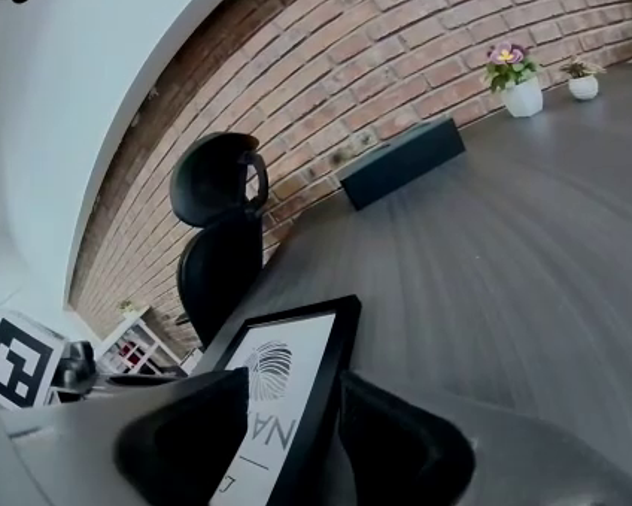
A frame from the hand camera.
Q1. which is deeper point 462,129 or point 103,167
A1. point 103,167

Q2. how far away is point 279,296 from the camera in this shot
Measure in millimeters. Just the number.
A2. 314

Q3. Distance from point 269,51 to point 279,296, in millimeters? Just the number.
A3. 659

